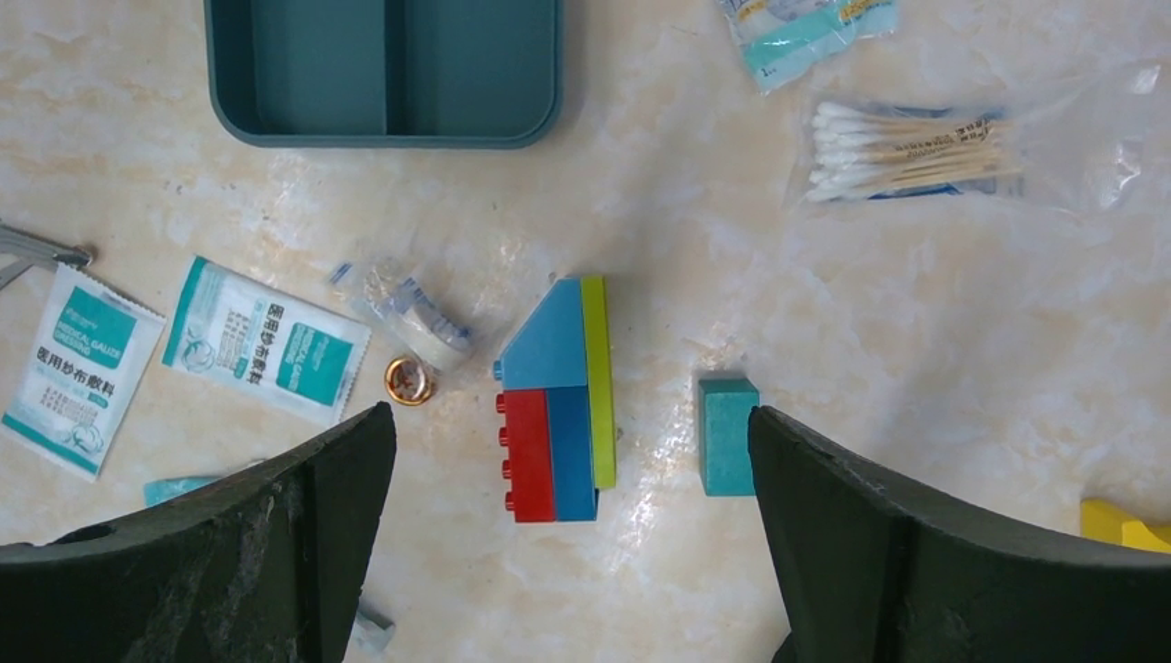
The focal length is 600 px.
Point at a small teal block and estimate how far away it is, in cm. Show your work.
Location: (729, 397)
Opposite edges: (728, 379), (728, 495)
Size in pixels = 495 - 379 = 116 px
Physical size: about 5.4 cm
Depth = focal length * physical size / size in pixels = 600 * 5.4 / 116 = 27.9 cm
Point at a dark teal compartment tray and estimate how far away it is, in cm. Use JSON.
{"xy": [334, 72], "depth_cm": 28.3}
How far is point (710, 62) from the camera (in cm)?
27.3
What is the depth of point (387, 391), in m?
0.302
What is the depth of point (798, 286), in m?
0.286
